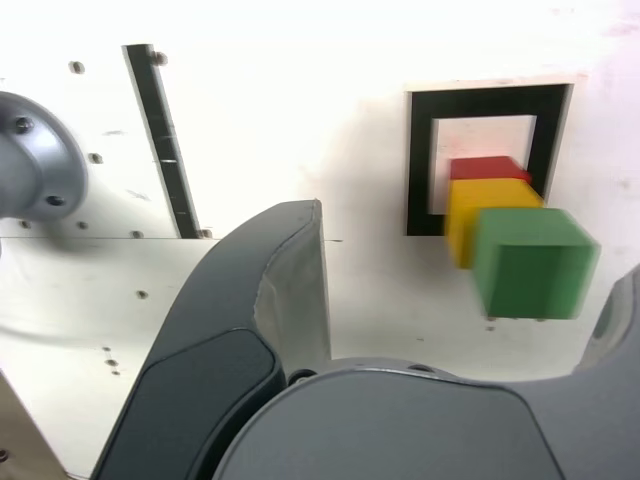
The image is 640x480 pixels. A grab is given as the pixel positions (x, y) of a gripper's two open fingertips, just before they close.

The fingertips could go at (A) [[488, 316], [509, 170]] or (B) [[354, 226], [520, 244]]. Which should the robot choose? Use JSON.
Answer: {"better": "A", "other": "finger_hits_object"}

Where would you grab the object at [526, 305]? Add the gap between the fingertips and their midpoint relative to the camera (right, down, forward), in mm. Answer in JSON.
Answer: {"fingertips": [[439, 284], [606, 208]], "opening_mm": 86, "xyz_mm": [103, 5, 200]}

